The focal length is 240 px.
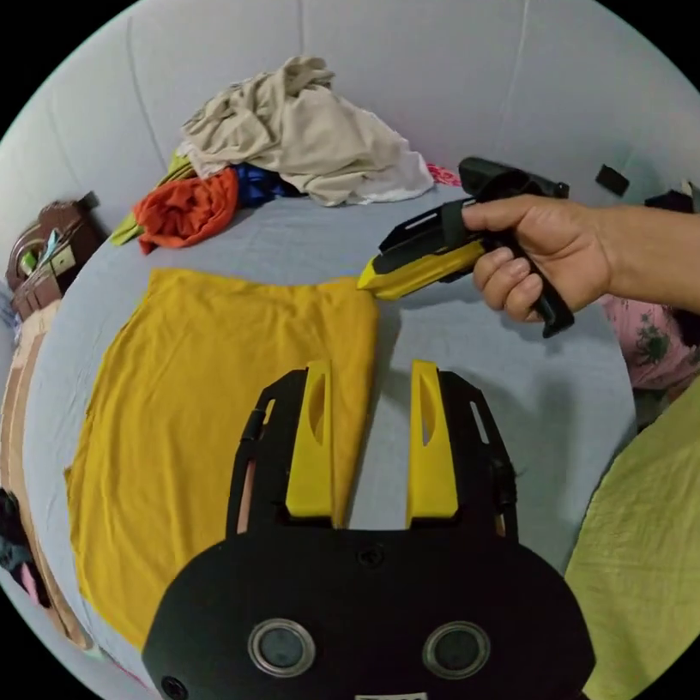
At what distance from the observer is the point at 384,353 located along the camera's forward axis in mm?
279

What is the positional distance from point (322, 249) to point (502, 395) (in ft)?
1.124

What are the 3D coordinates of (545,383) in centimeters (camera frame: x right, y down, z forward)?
(25.2, 3.9, 24.9)

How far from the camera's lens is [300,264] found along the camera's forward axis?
1.207 feet

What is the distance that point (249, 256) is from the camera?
15.31 inches

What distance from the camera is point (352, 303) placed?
300 mm

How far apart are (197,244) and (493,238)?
0.522 m

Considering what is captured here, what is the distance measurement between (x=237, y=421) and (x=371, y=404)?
0.149 metres

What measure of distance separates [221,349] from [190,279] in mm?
175

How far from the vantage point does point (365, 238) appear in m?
0.395

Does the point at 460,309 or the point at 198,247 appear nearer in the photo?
the point at 460,309

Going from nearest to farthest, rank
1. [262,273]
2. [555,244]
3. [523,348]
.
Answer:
[555,244] < [523,348] < [262,273]

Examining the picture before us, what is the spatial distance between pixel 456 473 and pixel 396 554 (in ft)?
0.112

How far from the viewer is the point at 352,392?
0.824 feet

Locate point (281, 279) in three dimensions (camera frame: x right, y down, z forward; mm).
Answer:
(-104, -107, 354)

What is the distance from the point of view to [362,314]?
0.291m

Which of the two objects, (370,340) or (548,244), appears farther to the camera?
(370,340)

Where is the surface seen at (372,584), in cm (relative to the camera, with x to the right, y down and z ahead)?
(0.4, 5.0, 3.6)

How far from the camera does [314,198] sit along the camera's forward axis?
0.432 m

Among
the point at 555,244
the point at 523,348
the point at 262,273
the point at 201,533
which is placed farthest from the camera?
the point at 262,273

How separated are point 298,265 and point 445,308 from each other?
0.229 metres

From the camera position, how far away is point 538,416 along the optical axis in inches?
9.06

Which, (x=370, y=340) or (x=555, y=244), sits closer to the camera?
(x=555, y=244)
